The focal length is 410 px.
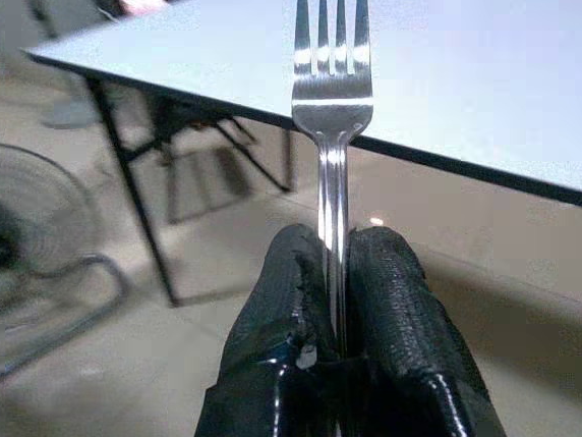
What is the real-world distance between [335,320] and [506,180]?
30.7 cm

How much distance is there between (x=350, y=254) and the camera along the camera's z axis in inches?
3.41

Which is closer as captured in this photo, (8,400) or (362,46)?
(362,46)

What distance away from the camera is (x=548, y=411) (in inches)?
31.87

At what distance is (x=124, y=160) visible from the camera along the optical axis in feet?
2.662

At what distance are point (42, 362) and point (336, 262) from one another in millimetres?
1095

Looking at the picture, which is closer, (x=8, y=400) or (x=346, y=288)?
(x=346, y=288)

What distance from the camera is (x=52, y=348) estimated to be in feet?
3.236

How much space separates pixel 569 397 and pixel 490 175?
0.739 m

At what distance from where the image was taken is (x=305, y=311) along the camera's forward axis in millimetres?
65

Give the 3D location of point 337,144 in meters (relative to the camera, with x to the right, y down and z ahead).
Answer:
(0.013, -0.021, 0.115)

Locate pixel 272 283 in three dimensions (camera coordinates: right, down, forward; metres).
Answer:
(-0.003, 0.011, 0.071)

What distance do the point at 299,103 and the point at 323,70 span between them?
0.043 ft

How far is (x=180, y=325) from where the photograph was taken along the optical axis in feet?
3.260

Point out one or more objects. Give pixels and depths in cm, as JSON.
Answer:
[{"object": "fork", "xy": [332, 99], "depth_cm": 11.9}]

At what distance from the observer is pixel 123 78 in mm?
573

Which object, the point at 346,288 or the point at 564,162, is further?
the point at 564,162

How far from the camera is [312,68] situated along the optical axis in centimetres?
12.1
